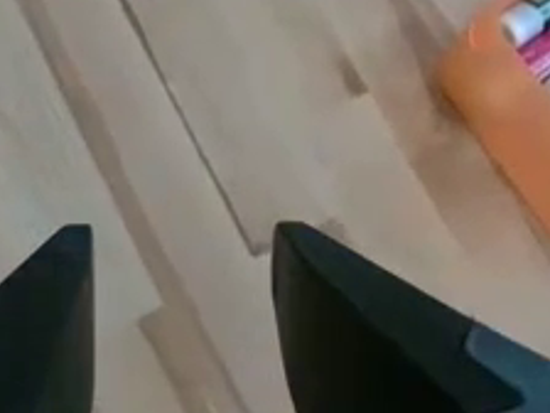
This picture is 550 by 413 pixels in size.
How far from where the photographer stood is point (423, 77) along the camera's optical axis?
1.297 ft

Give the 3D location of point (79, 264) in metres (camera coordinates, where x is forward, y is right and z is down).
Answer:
(0.094, -0.023, 0.007)

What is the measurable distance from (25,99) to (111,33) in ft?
0.165

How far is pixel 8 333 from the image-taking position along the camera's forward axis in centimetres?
7.4

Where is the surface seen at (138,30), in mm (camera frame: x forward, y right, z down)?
(360, -63, -81)

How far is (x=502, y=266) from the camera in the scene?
38.9 centimetres

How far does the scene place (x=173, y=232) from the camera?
349 mm

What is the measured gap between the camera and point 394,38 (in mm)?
395

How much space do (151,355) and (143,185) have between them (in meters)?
0.072

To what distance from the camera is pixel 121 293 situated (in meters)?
0.338

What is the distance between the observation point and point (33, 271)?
0.089 meters

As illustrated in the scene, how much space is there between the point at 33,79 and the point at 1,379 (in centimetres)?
29.8

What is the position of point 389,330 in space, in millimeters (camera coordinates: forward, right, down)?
(82, 10, 12)

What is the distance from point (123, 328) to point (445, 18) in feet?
0.704

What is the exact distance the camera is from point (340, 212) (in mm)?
372

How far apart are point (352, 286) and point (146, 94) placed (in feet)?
0.910

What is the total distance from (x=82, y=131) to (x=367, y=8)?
5.93 inches

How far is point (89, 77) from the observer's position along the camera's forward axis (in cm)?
35.0
